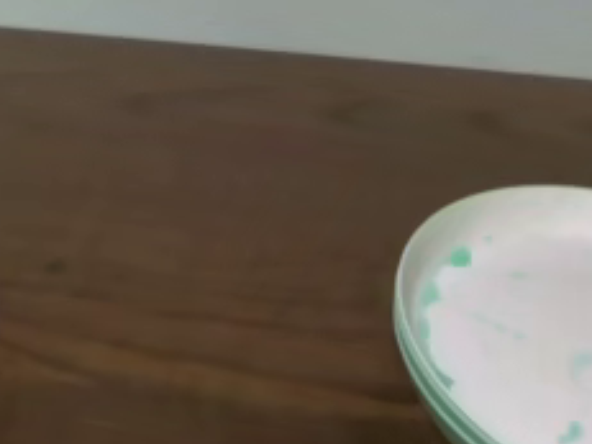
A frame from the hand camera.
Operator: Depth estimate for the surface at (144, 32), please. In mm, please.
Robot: 629
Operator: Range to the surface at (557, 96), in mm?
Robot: 595
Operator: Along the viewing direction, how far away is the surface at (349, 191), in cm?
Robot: 47
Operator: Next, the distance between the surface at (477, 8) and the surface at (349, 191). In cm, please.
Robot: 21
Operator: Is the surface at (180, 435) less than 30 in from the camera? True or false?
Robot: true
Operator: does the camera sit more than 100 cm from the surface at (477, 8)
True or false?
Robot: false
